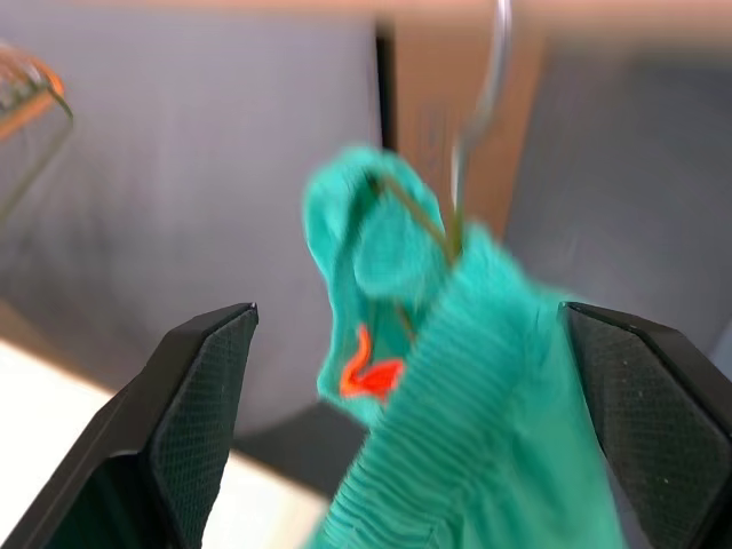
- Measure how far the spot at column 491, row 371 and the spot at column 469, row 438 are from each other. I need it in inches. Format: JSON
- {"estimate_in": 0.6}
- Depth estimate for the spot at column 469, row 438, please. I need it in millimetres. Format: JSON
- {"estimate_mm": 99}
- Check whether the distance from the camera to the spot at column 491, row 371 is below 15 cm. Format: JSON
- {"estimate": true}
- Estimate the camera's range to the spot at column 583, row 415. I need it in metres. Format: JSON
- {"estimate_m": 0.095}
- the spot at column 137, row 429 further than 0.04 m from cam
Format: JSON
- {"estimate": true}
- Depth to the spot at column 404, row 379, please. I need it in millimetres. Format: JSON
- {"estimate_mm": 101}
